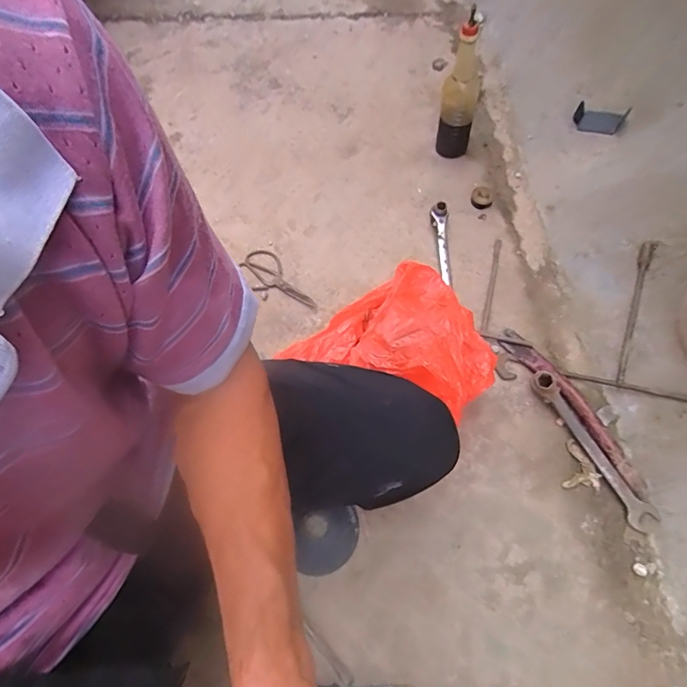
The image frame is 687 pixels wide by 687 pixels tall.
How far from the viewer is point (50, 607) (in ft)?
1.083

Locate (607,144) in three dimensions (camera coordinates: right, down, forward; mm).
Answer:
(576, -433, 970)

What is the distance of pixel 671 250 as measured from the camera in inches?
32.85

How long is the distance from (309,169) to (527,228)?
523 mm

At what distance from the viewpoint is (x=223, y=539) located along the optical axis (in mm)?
313

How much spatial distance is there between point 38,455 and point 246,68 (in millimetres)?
1352

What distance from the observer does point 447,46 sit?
1311 mm

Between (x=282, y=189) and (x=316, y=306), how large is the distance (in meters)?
0.348

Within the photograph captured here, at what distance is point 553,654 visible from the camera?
2.046 feet

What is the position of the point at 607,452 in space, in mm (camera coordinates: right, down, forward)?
(427, 177, 721)

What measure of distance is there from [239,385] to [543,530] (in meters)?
0.585

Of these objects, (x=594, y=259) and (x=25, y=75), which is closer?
(x=25, y=75)

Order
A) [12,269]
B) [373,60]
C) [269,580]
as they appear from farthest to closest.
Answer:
[373,60] → [269,580] → [12,269]

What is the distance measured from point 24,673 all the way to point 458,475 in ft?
1.935

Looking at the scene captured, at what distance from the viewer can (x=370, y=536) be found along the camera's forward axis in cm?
70.7

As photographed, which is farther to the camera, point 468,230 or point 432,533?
point 468,230

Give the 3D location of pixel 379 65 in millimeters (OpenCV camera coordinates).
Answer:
(106, -820, 1312)

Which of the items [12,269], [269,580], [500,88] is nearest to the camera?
[12,269]

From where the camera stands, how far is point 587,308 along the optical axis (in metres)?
0.847

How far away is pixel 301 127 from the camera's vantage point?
1.173 metres

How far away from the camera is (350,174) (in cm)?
107.9

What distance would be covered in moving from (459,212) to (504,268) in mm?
178

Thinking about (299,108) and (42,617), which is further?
(299,108)
